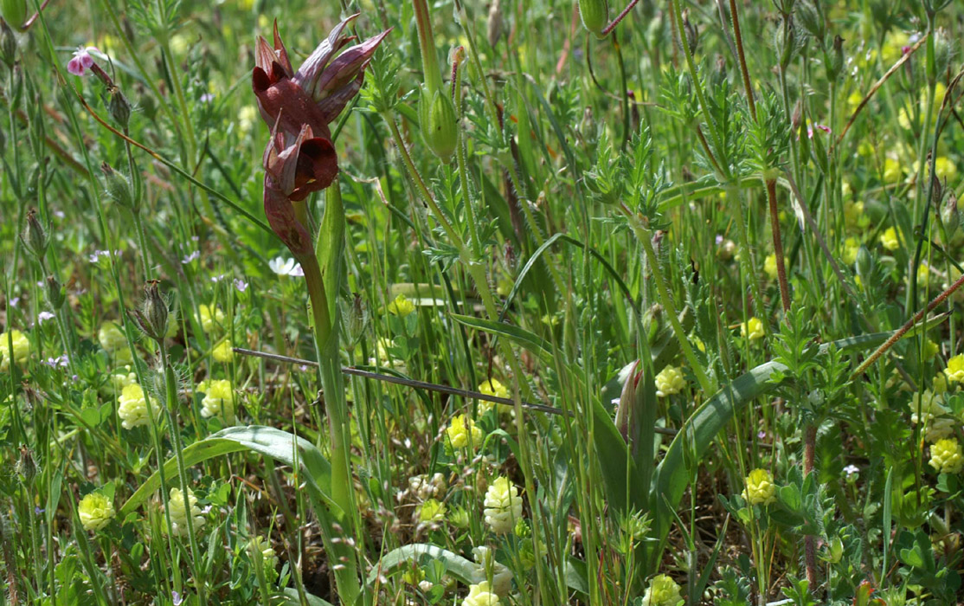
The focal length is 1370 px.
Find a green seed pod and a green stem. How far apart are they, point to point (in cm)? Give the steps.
Green seed pod: pixel (439, 124), depth ≈ 39.5 cm
Green stem: pixel (668, 301), depth ≈ 42.3 cm
Offset in the image plane ≈ 8.7 cm
Depth offset = 42.3 - 39.5 = 2.8 cm
Straight-line distance = √(offset in the image plane² + depth offset²) = √(8.7² + 2.8²) = 9.1 cm
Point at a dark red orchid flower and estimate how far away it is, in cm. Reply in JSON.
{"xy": [304, 123], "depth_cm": 38.4}
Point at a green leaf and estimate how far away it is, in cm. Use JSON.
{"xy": [712, 425], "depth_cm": 42.3}
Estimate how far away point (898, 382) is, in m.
0.502
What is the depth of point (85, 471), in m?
0.537
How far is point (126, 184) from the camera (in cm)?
47.3
